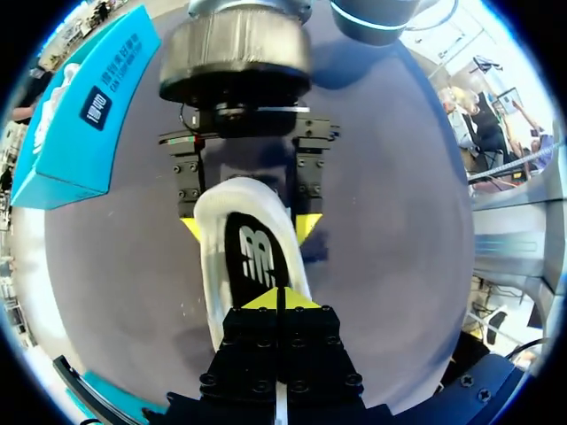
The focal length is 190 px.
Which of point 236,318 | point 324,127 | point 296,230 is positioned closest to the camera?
point 236,318

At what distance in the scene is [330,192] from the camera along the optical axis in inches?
8.23

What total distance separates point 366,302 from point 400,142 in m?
0.234

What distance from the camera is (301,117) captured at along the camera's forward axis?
110 mm

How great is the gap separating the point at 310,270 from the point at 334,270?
29 millimetres

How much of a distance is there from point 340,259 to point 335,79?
0.865ft

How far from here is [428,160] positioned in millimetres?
230

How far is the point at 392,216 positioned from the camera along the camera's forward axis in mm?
215

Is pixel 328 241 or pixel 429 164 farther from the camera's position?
pixel 429 164

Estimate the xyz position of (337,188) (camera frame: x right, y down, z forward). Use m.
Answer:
(0.064, -0.033, 0.210)

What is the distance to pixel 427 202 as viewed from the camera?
0.732 ft

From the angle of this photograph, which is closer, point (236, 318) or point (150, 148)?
point (236, 318)

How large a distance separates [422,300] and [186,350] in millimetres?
352

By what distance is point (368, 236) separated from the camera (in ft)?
0.688

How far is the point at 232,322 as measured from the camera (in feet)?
0.245

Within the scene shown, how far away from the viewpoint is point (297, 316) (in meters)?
0.081

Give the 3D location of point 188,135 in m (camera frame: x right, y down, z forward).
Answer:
(-0.068, -0.059, 0.114)
